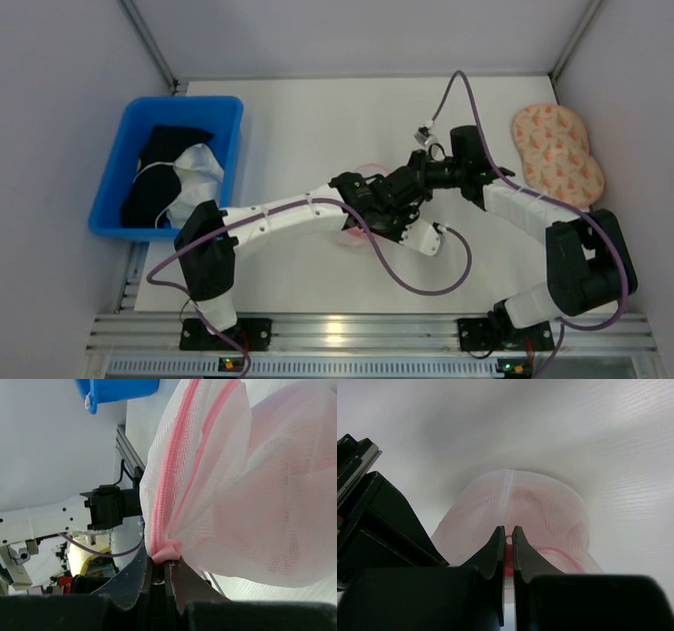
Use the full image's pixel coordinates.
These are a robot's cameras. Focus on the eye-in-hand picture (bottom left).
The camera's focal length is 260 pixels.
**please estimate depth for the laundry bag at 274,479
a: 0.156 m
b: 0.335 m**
a

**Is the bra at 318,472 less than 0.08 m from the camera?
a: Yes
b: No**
b

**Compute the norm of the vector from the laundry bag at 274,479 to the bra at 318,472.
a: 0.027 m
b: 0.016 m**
a

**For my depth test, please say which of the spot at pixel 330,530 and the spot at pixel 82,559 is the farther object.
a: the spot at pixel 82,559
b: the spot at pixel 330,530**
a

